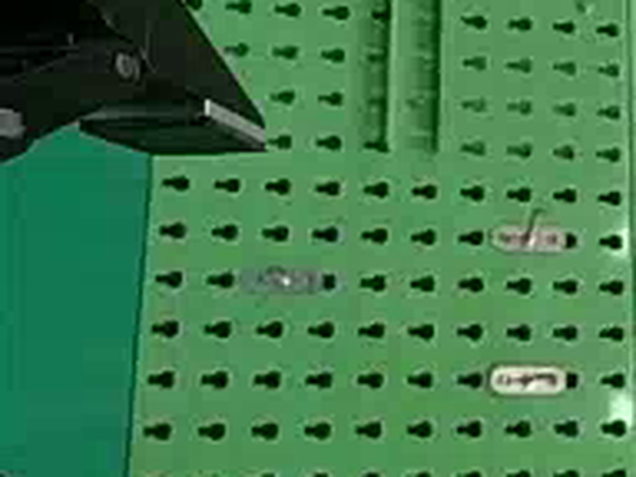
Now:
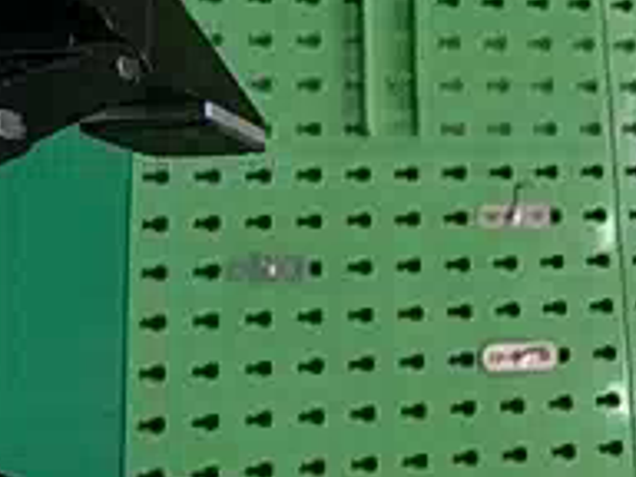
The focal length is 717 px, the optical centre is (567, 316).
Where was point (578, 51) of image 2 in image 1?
[602, 76]
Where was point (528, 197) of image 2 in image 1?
[544, 220]
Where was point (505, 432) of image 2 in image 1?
[509, 455]
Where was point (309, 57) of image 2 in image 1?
[333, 72]
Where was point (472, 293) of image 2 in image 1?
[483, 313]
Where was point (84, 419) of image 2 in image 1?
[91, 421]
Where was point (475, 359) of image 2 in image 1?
[483, 380]
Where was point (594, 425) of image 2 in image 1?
[599, 453]
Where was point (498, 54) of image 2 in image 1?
[522, 76]
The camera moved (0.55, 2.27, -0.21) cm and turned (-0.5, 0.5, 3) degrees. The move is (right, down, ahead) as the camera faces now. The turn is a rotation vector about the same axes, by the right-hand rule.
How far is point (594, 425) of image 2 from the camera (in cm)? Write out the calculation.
In image 1: (599, 453)
Lens distortion: small
Without the rotation = (599, 453) rotated by (0.5, -0.5, -3) degrees = (600, 445)
Shift in y = 445 − 425 = 20 px
Pixels from centre = 445 − 316 = 129 px
Depth = (focal length × move down − pixels from centre × move ahead) ÷ shift = (717 × 2.27 − 129 × (-0.21)) ÷ 20 = (1627.59 − (-27.09)) ÷ 20 = 1654.68 ÷ 20 = 82.7 cm
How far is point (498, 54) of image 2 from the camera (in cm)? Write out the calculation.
In image 1: (522, 76)
Lens distortion: small
Without the rotation = (522, 76) rotated by (0.5, -0.5, -3) degrees = (503, 72)
Shift in y = 72 − 54 = 18 px
Pixels from centre = 72 − 316 = -244 px
Depth = (focal length × move down − pixels from centre × move ahead) ÷ shift = (717 × 2.27 − (-244) × (-0.21)) ÷ 18 = (1627.59 − 51.24) ÷ 18 = 1576.35 ÷ 18 = 87.6 cm
